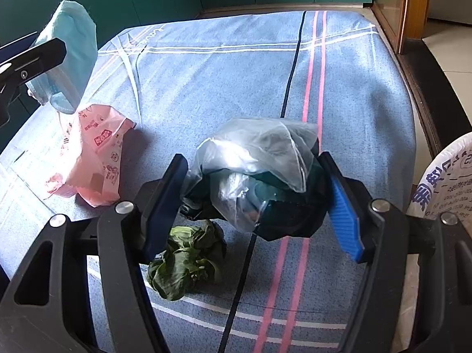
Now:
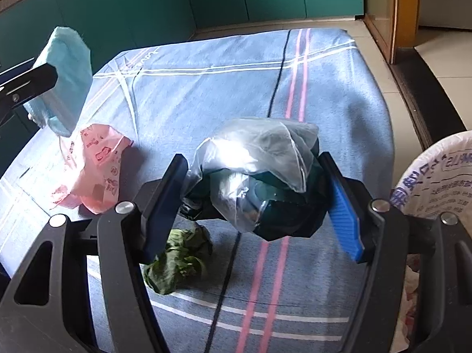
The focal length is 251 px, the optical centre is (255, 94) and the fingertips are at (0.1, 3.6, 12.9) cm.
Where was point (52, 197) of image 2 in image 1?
[47, 186]
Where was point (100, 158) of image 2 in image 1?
[99, 142]
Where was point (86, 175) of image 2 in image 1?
[84, 162]
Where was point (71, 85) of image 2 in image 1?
[77, 60]
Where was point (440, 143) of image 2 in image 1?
[461, 139]
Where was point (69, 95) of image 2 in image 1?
[75, 71]
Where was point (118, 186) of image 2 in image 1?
[118, 174]
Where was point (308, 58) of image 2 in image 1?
[326, 41]
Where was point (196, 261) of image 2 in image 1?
[209, 264]
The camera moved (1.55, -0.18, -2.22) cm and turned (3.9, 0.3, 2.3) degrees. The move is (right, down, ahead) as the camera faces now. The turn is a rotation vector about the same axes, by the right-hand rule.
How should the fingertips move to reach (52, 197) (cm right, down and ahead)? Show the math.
In image 1: (47, 186)
Lens distortion: too large to triangulate
Depth ≈ 15.9 cm
Right of the camera ≈ -18.7 cm
Down from the camera ≈ 9.5 cm
From the fingertips = (right, down, depth) − fingertips = (-18.7, 9.5, 15.9) − (0.1, 3.6, 12.9) = (-18.8, 5.9, 3.0) cm
Would closing now pinch that exact spot? no
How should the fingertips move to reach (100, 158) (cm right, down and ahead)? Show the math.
In image 1: (99, 142)
Lens distortion: too large to triangulate
Depth ≈ 20.9 cm
Right of the camera ≈ -15.4 cm
Down from the camera ≈ 6.4 cm
From the fingertips = (right, down, depth) − fingertips = (-15.4, 6.4, 20.9) − (0.1, 3.6, 12.9) = (-15.5, 2.8, 8.0) cm
Would closing now pinch that exact spot? no
